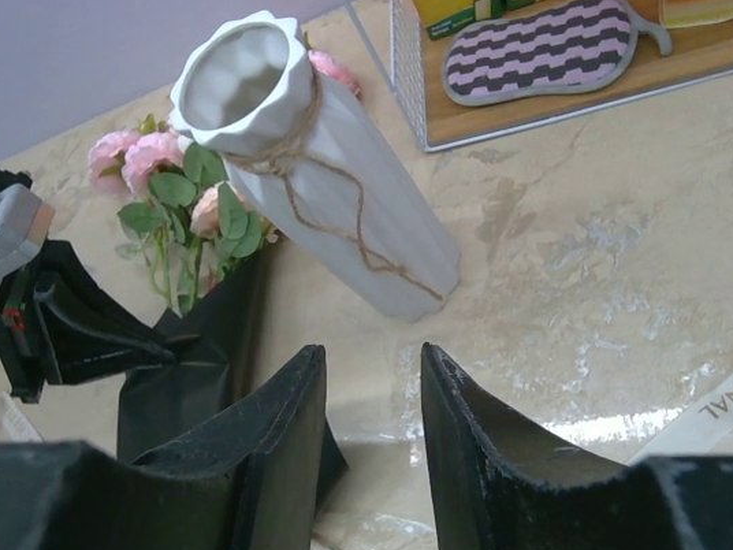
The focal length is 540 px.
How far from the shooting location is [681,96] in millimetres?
398

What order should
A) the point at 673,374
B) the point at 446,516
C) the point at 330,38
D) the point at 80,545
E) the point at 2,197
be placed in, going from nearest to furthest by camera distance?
the point at 80,545
the point at 446,516
the point at 2,197
the point at 673,374
the point at 330,38

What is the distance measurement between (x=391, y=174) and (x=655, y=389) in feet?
0.704

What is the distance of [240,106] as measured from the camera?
10.84 inches

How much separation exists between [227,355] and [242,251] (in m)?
0.089

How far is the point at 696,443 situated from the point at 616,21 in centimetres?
31.2

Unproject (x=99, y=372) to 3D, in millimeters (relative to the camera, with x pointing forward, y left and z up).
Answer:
(389, 194, -71)

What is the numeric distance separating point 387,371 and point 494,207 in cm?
15.6

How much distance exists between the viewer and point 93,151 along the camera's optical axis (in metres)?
0.586

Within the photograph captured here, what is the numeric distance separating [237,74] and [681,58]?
0.331 m

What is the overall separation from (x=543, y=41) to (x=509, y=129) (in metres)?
0.073

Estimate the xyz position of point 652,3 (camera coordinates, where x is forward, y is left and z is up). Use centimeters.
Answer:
(42.1, -22.6, 21.4)

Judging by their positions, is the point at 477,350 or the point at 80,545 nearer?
the point at 80,545

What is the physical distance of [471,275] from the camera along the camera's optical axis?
416mm

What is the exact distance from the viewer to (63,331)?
13.90 inches

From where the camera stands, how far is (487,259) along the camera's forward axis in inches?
16.38

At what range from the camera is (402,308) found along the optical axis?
0.396 metres

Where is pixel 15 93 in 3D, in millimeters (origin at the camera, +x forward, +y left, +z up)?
(699, 451, 233)

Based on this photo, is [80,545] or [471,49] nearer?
[80,545]

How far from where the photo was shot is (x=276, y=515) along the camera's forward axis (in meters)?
0.078

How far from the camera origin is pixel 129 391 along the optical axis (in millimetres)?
446

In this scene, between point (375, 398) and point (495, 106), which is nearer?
point (375, 398)

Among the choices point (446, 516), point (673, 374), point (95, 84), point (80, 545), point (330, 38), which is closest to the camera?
point (80, 545)
